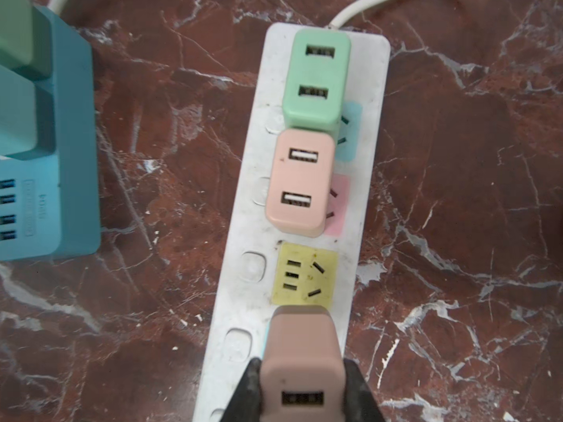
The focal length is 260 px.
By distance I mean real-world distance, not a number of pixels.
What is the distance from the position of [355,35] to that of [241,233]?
13.3 cm

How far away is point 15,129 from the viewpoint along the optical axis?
0.521ft

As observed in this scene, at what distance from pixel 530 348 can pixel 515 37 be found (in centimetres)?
19.9

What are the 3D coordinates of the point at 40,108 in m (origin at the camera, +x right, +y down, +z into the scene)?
(-0.148, -0.059, 0.176)

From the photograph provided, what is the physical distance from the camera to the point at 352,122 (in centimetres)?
15.8

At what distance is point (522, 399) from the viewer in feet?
0.503

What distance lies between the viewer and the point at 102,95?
21.8 centimetres

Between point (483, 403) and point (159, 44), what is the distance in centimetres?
32.9

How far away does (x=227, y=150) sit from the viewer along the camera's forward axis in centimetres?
19.9

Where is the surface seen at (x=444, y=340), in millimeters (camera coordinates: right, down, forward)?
(106, 79, 164)

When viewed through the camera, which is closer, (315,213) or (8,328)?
(315,213)

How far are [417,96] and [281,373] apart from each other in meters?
0.189

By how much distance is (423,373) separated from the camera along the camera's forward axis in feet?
0.535

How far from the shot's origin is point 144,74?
0.708 ft

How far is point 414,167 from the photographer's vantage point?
0.590ft

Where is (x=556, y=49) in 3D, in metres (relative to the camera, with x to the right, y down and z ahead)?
(0.192, -0.105, 0.176)

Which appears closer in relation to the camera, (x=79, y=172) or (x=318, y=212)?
(x=318, y=212)

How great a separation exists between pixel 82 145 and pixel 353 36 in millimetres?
197

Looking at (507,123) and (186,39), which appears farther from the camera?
(186,39)

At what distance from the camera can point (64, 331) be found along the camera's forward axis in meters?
0.200

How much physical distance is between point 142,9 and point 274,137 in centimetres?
16.3

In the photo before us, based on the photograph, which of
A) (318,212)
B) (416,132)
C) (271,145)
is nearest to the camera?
(318,212)

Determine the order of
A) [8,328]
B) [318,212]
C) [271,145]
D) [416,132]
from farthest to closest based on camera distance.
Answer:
[8,328] > [416,132] > [271,145] > [318,212]
